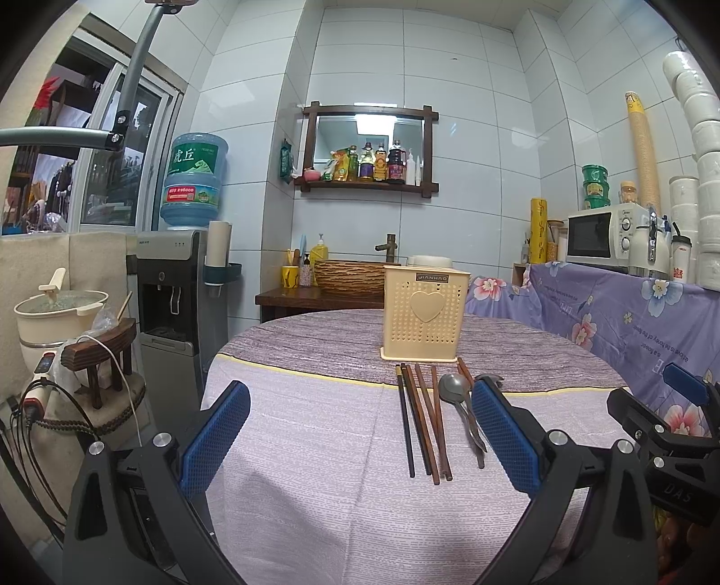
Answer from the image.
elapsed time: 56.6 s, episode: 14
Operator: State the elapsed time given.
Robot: 56.6 s
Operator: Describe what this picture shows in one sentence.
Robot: Black and blue gripper jaws reach over a cloth-covered round table holding chopsticks, spoons and a cream perforated holder, in a white-tiled room with a water dispenser, a mirror and a microwave.
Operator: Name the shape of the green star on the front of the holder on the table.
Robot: It isn't a green star; the holder has a cream heart on its front.
Operator: How far into the scene is the chopsticks located at x=420, y=420, counting from the camera? Round it.
Robot: Approx. 11 inches
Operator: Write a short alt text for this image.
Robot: Robot grippers facing chopsticks and spoons on a round table in a tiled room.
